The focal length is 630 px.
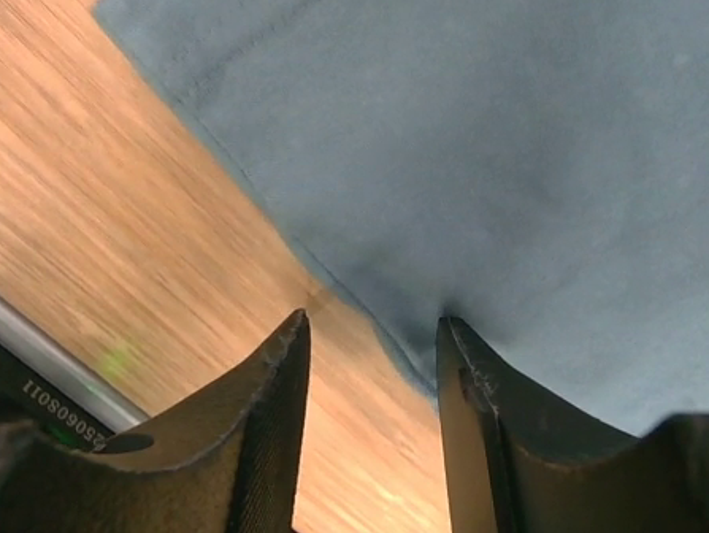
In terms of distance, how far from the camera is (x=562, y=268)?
140 mm

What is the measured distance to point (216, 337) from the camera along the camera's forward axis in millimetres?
163

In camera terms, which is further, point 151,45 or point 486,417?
point 151,45

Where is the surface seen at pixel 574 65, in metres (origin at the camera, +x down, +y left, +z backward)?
(-0.039, -0.043, -0.118)

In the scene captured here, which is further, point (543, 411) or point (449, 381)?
point (449, 381)

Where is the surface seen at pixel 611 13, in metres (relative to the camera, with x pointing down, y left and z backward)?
(-0.047, -0.048, -0.113)

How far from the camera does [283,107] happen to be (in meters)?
0.131

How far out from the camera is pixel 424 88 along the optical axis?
0.409ft

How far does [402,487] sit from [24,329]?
0.368ft

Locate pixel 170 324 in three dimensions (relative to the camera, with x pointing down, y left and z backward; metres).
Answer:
(0.015, 0.047, -0.162)

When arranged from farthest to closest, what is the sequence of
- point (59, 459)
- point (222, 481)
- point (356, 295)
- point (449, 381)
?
point (356, 295), point (449, 381), point (222, 481), point (59, 459)

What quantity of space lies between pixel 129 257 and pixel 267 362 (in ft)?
0.196

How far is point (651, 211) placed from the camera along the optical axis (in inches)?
5.13

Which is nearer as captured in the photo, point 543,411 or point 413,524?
point 543,411

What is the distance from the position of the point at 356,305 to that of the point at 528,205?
0.048 metres

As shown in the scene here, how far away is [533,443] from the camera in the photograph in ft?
0.245

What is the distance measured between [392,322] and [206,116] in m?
0.064

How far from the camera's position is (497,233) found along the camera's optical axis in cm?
13.8

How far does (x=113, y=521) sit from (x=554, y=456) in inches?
1.78

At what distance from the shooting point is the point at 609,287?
141 millimetres

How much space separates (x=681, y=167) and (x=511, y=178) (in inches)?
1.37

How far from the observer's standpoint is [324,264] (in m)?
0.148

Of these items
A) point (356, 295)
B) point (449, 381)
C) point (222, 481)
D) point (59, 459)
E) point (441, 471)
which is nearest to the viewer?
point (59, 459)
